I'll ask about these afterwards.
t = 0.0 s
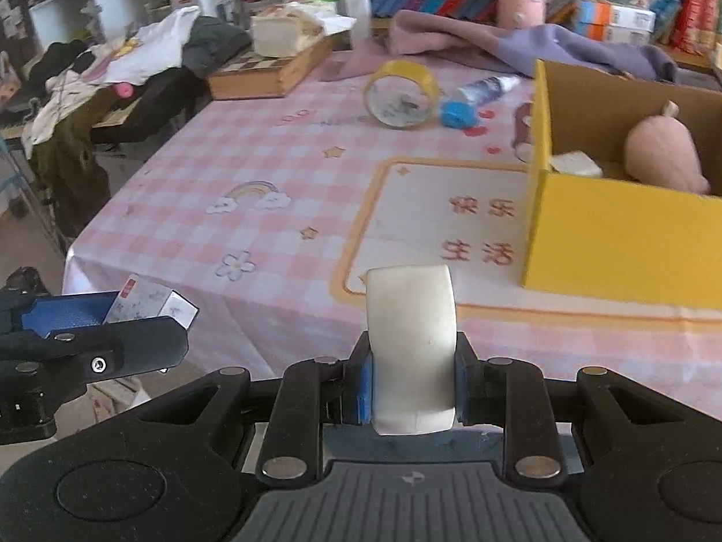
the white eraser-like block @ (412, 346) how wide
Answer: 0.9 inches
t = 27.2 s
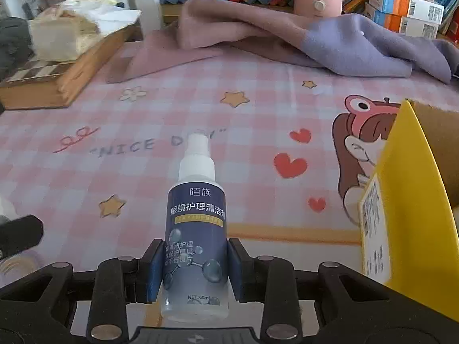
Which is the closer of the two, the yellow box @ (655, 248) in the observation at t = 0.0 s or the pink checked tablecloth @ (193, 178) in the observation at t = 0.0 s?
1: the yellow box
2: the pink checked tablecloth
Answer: 1
